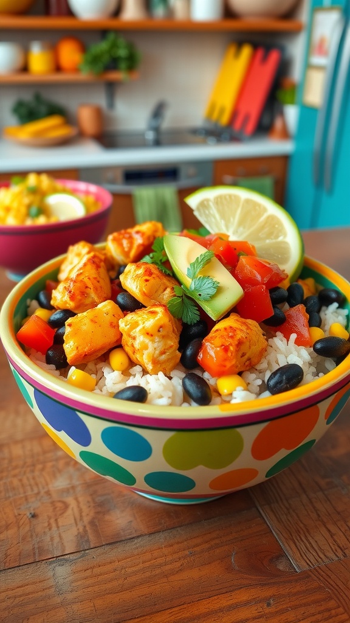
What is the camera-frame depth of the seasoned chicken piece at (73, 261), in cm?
37.7
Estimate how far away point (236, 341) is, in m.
0.30
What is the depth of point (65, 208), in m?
0.52
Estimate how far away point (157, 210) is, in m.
1.23
